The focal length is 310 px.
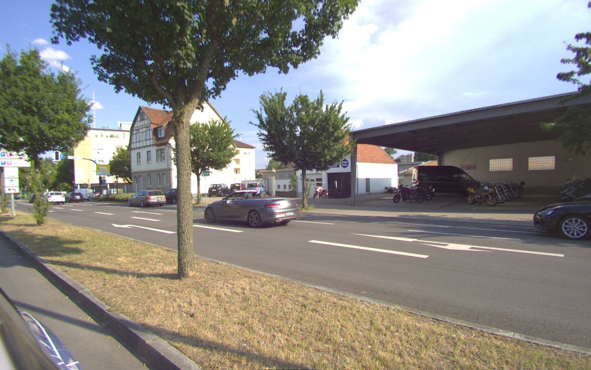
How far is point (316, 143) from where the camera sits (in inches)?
729

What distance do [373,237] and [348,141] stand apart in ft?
40.5

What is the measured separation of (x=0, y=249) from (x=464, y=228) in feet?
44.5

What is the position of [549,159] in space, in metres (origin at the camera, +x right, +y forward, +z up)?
(24.29, 28.85, 2.24)

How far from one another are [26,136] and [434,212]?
669 inches

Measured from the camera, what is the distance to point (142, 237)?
31.2 ft

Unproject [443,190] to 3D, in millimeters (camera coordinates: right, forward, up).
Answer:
(13224, 26696, -561)

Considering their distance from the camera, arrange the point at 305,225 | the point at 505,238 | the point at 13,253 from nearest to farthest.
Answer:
the point at 13,253
the point at 505,238
the point at 305,225

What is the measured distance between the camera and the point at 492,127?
18773mm

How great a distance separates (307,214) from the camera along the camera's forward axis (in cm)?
1110

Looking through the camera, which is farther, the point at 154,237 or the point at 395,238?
the point at 154,237

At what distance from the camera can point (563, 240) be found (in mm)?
7765

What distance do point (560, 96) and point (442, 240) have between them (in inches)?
436

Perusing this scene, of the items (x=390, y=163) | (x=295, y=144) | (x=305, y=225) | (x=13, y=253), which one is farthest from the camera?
(x=390, y=163)

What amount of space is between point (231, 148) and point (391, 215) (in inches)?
684

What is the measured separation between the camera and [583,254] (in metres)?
6.27

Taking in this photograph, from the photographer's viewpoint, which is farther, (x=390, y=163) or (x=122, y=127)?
(x=122, y=127)

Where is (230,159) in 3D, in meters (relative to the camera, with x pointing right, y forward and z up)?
(-5.33, 27.18, 2.12)

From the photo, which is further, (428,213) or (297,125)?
(297,125)

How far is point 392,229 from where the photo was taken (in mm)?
10520

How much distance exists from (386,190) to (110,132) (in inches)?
2514

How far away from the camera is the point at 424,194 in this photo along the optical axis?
2264cm

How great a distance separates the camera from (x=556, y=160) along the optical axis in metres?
28.4
